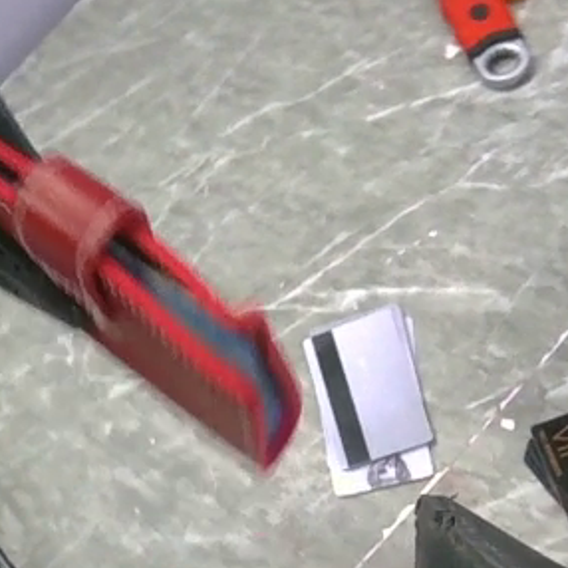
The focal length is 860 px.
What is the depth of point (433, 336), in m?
0.49
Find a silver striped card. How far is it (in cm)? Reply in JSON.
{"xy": [368, 396], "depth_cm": 48.4}
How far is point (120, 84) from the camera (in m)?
0.67
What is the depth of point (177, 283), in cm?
16.7
